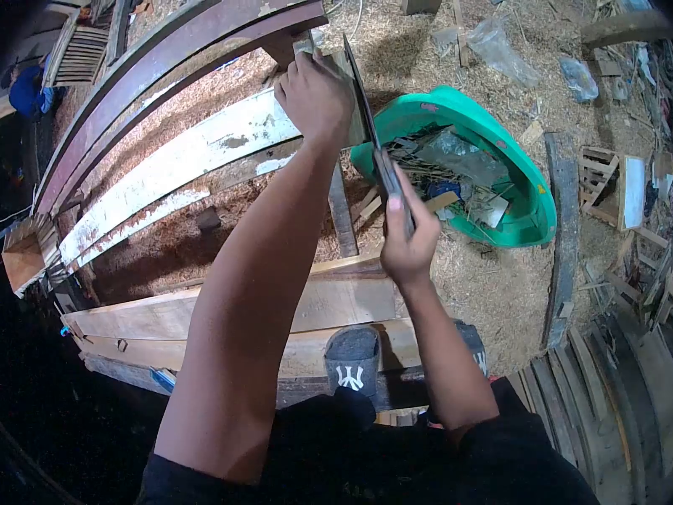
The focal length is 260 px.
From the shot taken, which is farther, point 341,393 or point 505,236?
point 505,236

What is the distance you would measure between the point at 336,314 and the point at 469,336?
0.282 m

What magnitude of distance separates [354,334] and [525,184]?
771 millimetres

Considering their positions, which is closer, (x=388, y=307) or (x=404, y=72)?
(x=388, y=307)

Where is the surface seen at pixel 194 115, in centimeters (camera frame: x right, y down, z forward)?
(-53.7, -51.1, 76.2)

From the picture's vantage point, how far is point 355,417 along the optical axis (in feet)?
1.420

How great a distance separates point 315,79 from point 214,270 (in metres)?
0.249

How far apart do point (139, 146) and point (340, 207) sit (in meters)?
1.097

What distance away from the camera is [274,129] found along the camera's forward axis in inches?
14.05

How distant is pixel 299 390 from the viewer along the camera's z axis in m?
0.554

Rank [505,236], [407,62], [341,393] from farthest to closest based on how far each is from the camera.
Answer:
[505,236] > [407,62] > [341,393]

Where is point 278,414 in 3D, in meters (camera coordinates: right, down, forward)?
(-0.134, 0.358, 0.484)

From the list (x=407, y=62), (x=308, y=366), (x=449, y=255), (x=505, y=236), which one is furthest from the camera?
(x=449, y=255)

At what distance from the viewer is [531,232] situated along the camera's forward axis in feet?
2.332

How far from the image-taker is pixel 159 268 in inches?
41.07

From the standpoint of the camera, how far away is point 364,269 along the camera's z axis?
0.432 meters

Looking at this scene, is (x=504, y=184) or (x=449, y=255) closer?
(x=504, y=184)

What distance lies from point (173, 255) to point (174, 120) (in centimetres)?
56.9

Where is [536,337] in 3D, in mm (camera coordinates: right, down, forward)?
(1067, 452, 1023)

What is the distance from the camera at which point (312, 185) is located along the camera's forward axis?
0.796 ft

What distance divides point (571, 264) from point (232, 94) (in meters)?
1.584

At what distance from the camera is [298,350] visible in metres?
0.541

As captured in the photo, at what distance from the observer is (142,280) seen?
1126 millimetres
